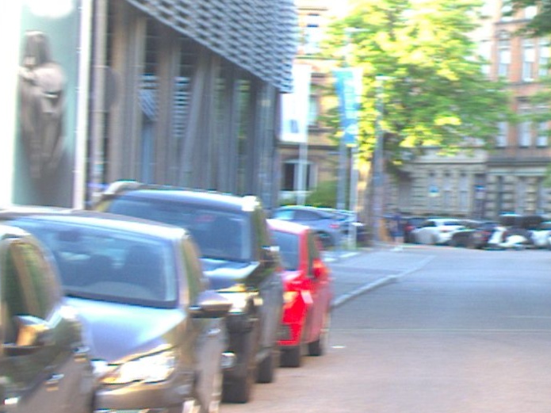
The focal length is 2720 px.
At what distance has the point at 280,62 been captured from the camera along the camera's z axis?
189 ft

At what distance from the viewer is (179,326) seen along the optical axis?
610 inches

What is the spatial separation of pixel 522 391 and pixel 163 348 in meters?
9.74

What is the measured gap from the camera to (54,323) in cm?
1189

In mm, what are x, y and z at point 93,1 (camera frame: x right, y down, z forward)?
(-2180, -2452, 32666)

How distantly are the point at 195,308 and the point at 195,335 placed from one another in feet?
2.44

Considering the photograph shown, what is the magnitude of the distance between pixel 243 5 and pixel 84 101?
1954cm

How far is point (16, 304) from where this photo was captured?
442 inches

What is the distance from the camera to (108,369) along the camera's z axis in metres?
12.8

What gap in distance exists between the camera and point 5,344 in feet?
39.7

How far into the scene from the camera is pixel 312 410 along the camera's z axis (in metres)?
21.7

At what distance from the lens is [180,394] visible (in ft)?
49.2

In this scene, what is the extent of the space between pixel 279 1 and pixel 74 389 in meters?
45.7

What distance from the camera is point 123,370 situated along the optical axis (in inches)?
585

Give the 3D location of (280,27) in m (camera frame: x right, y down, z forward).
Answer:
(0.11, -3.75, 57.39)

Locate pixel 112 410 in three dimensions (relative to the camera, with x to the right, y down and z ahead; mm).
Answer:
(-788, 977, 13114)
